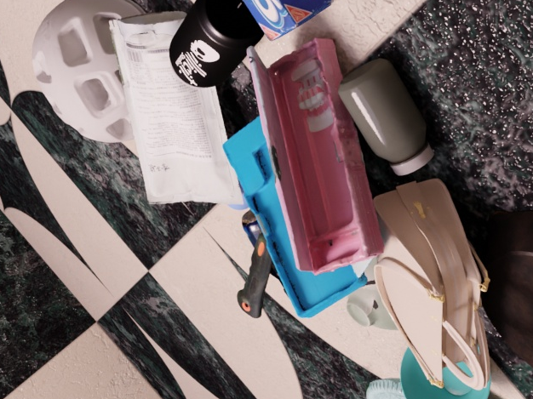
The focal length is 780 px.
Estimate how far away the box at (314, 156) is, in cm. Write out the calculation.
Opposite edges: (292, 51), (343, 267)
Physical size ≈ 22.2 cm
Size in the image = √((343 − 292)² + (267 − 51)²) = 222 px
Distance from the camera = focal length × physical size ÷ size in the image = 780 × 22.2 ÷ 222 = 78.0 cm
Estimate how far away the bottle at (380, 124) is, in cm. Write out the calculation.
Opposite edges: (357, 67), (417, 170)
Physical size ≈ 11.7 cm
Size in the image = √((417 − 357)² + (170 − 67)²) = 119 px
Distance from the camera = focal length × physical size ÷ size in the image = 780 × 11.7 ÷ 119 = 76.7 cm
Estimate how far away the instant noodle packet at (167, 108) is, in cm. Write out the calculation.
Opposite edges: (152, 13), (196, 202)
Physical size ≈ 25.8 cm
Size in the image = √((196 − 152)² + (202 − 13)²) = 194 px
Distance from the camera = focal length × physical size ÷ size in the image = 780 × 25.8 ÷ 194 = 103.7 cm
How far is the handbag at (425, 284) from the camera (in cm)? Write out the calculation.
Opposite edges: (391, 190), (482, 389)
Physical size ≈ 22.6 cm
Size in the image = √((482 − 391)² + (389 − 190)²) = 219 px
Distance from the camera = focal length × physical size ÷ size in the image = 780 × 22.6 ÷ 219 = 80.5 cm
